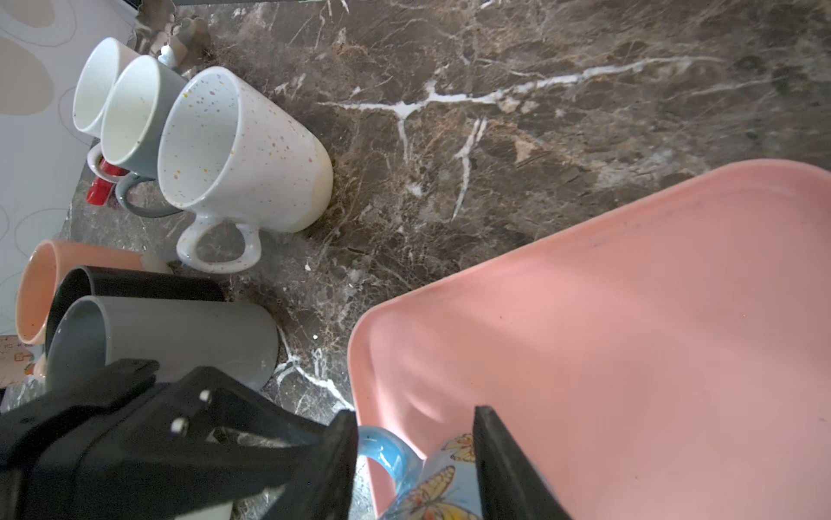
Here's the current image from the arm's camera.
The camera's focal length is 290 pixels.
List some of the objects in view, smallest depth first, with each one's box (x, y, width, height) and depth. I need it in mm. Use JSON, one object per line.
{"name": "pink tray", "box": [348, 160, 483, 360], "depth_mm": 146}
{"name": "gray mug", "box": [46, 296, 233, 95], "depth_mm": 228}
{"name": "gray mug", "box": [87, 55, 100, 163], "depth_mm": 237}
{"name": "white mug", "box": [158, 67, 174, 206], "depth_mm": 242}
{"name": "black mug", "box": [44, 266, 181, 88], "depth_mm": 243}
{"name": "white mug", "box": [73, 37, 66, 101], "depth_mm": 272}
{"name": "red plastic object", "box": [86, 158, 42, 48], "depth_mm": 432}

